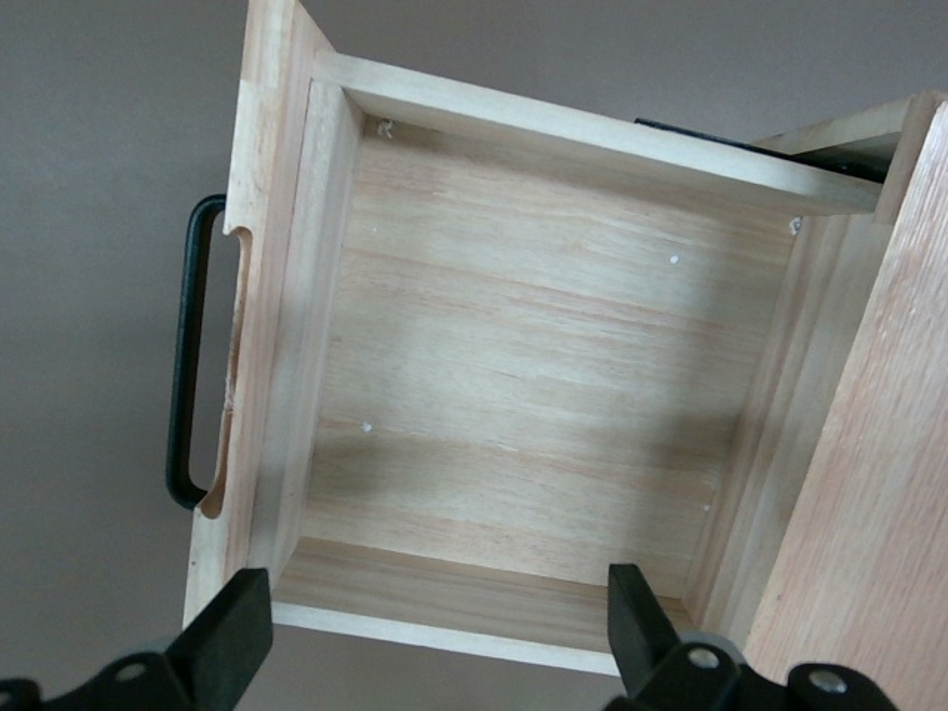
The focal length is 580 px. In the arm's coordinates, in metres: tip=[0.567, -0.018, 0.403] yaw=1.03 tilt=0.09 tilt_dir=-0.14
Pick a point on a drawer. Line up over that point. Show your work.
Drawer: pixel (519, 385)
Spot straight below the gripper: (446, 372)
Error right in the picture ≈ 0.045 m
Error up in the picture ≈ -0.009 m
Picture right, in the arm's axes = (cos(yaw), sin(yaw)) = (cos(1.03), sin(1.03)) = (0.515, 0.857)
Picture up, in the arm's axes = (-sin(yaw), cos(yaw)) = (-0.857, 0.515)
Move = error right × picture right + error up × picture up = 0.045 × (0.515, 0.857) + (-0.009) × (-0.857, 0.515) = (0.031, 0.034) m
Goal = tip + move = (0.567, -0.018) + (0.031, 0.034) = (0.598, 0.016) m
Distance to move = √(0.031² + 0.034²) = 0.046 m
Already lined up (within 0.02 m)? 0.046 ≥ 0.02, so no
